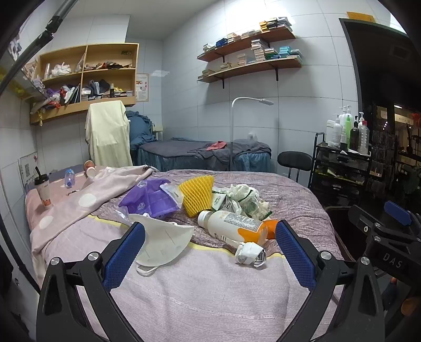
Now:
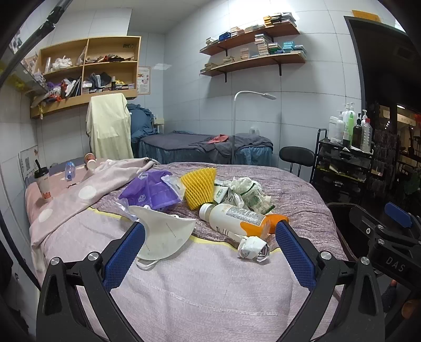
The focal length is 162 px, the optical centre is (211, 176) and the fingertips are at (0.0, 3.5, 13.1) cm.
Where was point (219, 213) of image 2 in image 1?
[217, 220]
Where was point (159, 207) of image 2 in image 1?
[158, 215]
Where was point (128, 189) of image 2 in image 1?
[128, 197]
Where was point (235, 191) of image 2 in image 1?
[233, 198]
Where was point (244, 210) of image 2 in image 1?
[242, 217]
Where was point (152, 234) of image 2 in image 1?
[152, 241]
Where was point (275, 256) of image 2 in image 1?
[272, 261]
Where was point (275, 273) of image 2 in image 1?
[272, 278]
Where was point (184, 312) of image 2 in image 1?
[183, 316]
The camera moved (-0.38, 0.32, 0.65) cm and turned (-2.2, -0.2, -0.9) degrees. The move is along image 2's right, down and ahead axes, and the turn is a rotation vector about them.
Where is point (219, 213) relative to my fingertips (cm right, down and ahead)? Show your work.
Match in image 1: (217, 220)
Lens distortion: small
Without the rotation = (217, 220) rotated by (2.2, 0.2, 0.9) degrees = (217, 213)
Disparity in x = 217 - 219 = -2 px, too small to triangulate
Estimated depth ≈ 30.1 cm
Right of the camera = (x - centre x) * depth / focal length = (219 - 211) * 30.1 / 162 = 1.5 cm
Down from the camera = (y - centre y) * depth / focal length = (213 - 176) * 30.1 / 162 = 6.9 cm
Offset = (right, down, depth) - fingertips = (1.5, 6.9, 30.1) - (0.0, 3.5, 13.1) = (1.5, 3.4, 17.0) cm
Between the fingers? no
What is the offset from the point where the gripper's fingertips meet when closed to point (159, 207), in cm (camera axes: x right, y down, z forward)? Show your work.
Match in image 1: (158, 215)
Lens distortion: small
Without the rotation = (158, 215) rotated by (2.2, 0.2, 0.9) degrees = (159, 208)
Disparity in y = 208 - 207 = 1 px, too small to triangulate
Estimated depth ≈ 32.1 cm
Right of the camera ≈ -10.8 cm
Down from the camera ≈ 6.4 cm
Offset = (right, down, depth) - fingertips = (-10.8, 6.4, 32.1) - (0.0, 3.5, 13.1) = (-10.8, 2.9, 19.0) cm
Between the fingers? no
